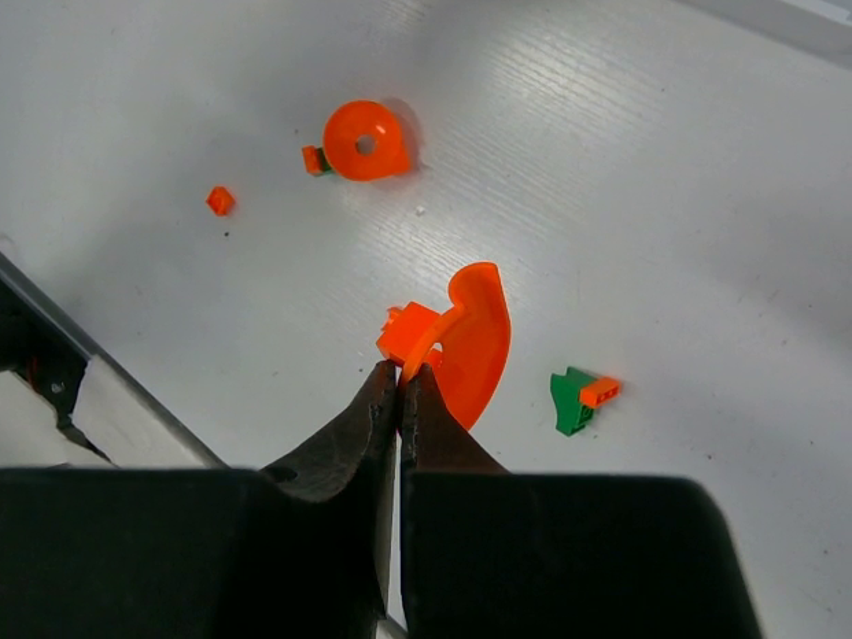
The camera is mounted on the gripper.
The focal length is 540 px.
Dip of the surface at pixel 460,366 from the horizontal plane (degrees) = 58
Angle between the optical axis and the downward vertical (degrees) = 29
